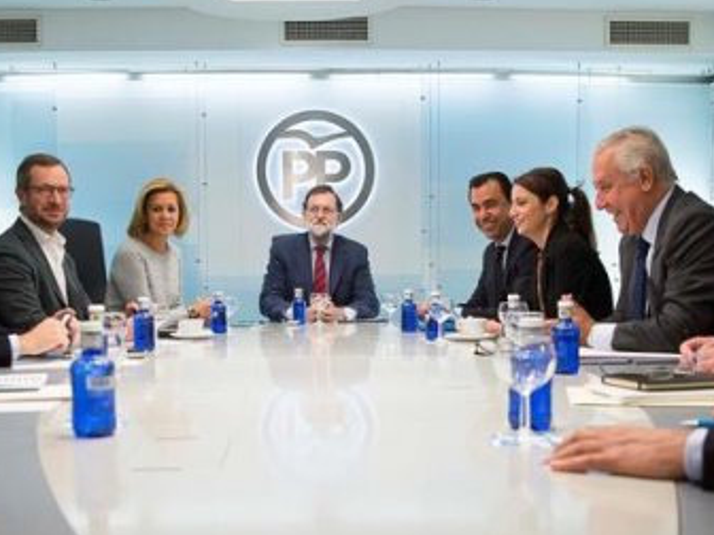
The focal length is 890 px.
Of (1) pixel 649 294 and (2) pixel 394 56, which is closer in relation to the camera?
(1) pixel 649 294

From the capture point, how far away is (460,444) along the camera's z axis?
1.44 meters

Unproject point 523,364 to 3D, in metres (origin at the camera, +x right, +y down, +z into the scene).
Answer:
(0.27, 0.16, 1.42)

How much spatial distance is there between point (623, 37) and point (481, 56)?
40.0 inches

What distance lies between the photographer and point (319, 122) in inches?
274

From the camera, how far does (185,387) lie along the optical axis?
2.05 m

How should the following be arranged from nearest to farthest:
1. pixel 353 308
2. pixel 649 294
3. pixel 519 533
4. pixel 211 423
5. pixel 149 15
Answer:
pixel 519 533 → pixel 211 423 → pixel 649 294 → pixel 353 308 → pixel 149 15

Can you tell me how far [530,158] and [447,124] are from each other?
73cm

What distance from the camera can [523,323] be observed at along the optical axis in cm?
180

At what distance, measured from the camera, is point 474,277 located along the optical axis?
7.09m

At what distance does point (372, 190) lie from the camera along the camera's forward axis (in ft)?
23.0

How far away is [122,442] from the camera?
4.81 feet

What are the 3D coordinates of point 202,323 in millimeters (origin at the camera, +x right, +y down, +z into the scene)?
(-580, 212, 3346)

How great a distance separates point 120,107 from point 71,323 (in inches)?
179

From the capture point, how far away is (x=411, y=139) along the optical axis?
6994mm

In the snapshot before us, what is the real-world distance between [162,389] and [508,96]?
5.54 m

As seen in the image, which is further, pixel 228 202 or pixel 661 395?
pixel 228 202

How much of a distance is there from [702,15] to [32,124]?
5.08 metres

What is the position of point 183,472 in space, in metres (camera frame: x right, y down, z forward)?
(-0.25, 0.30, 1.29)

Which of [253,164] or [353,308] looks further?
[253,164]

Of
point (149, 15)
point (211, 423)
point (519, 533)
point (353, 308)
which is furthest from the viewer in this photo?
point (149, 15)

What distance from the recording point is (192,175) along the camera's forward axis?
22.8 feet

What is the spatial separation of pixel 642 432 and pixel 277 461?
0.54m
